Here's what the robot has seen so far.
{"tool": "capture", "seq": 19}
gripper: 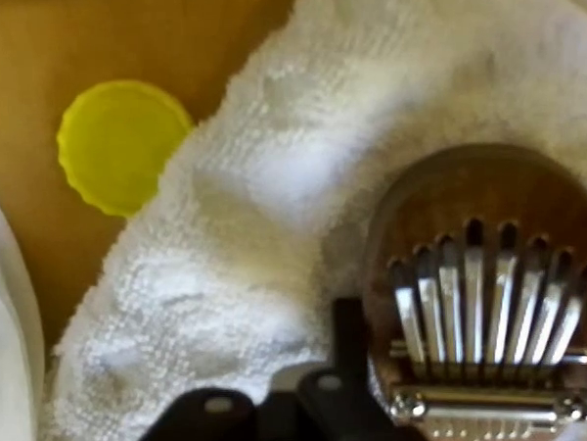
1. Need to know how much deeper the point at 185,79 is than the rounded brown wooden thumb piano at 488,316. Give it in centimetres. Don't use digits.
Three centimetres
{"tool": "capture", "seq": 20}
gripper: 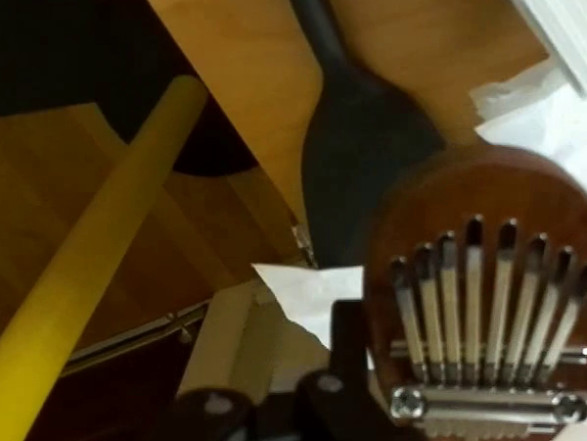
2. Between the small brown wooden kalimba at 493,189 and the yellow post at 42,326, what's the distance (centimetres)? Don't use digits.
Fifty-three centimetres
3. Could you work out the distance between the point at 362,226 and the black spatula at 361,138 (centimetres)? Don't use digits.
Five centimetres
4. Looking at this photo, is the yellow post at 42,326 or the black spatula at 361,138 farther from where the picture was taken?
The yellow post
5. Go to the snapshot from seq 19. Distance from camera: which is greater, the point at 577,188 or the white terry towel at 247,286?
The white terry towel at 247,286
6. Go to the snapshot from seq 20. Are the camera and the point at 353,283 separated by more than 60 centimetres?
Nope
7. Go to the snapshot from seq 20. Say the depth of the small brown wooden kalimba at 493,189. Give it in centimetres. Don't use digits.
Thirteen centimetres
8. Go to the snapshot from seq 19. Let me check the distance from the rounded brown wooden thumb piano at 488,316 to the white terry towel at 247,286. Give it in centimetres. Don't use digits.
Five centimetres
